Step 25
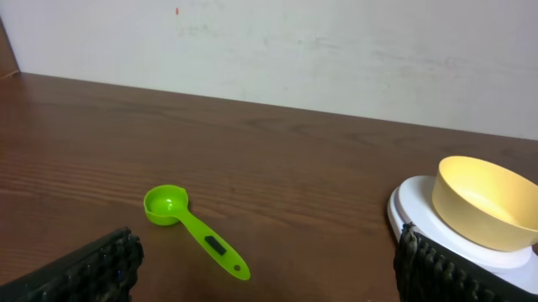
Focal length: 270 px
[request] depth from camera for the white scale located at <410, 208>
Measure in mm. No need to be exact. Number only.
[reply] 316
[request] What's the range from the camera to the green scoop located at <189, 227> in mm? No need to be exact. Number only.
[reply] 281
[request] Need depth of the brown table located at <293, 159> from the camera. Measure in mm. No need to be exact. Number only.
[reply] 435
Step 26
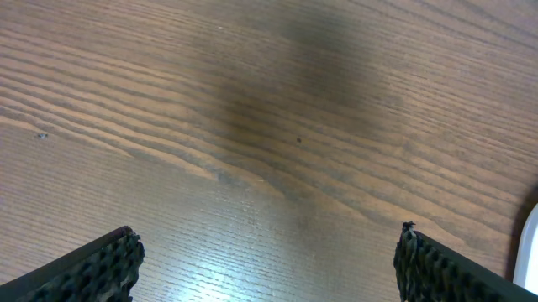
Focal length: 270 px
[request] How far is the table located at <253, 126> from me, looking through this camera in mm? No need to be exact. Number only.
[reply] 240
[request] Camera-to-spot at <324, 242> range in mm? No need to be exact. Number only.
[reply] 228
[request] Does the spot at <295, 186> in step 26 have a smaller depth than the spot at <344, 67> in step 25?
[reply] yes
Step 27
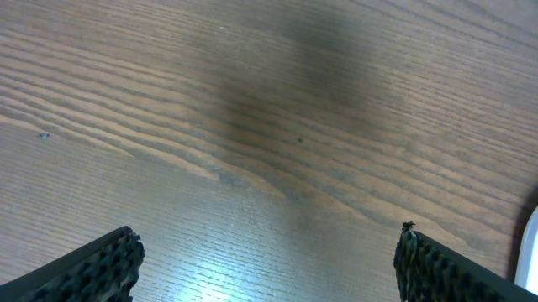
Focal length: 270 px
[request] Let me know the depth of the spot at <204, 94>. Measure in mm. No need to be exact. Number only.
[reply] 243
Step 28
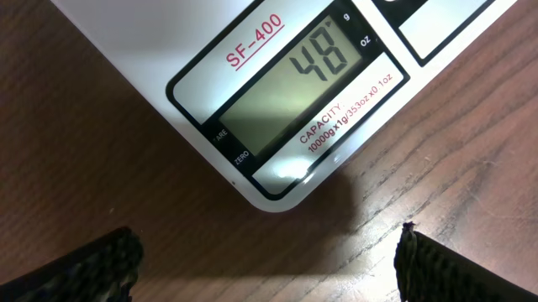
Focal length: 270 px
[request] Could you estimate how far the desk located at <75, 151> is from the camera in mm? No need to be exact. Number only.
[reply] 112
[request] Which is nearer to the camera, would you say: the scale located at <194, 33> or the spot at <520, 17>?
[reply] scale located at <194, 33>
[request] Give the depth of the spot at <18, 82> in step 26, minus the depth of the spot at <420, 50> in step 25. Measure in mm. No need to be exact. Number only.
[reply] -305
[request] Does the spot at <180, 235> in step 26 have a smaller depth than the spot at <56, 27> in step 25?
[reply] yes
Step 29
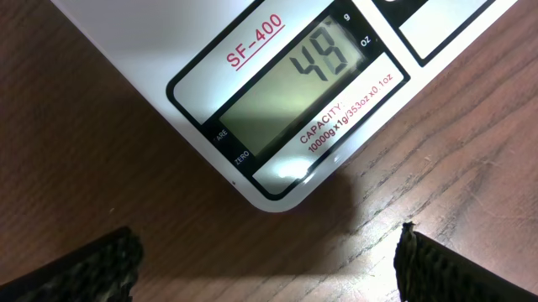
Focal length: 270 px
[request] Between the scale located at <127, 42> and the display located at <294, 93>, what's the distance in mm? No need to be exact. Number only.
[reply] 57
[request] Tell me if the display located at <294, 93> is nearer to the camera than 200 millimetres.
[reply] yes
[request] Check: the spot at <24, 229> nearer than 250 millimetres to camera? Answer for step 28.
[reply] yes
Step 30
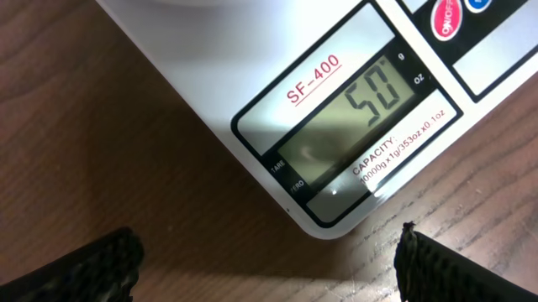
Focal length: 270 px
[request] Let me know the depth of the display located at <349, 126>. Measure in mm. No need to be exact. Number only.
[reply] 100
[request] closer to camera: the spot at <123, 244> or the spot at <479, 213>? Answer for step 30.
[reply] spot at <123, 244>
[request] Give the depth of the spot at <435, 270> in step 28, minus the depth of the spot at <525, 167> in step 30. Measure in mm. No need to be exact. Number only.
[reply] -44
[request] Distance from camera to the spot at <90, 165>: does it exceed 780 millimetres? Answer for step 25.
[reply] no
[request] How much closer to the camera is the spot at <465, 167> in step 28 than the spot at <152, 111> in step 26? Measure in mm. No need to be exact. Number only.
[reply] 120
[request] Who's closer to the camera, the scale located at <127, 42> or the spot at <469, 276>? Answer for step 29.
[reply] spot at <469, 276>
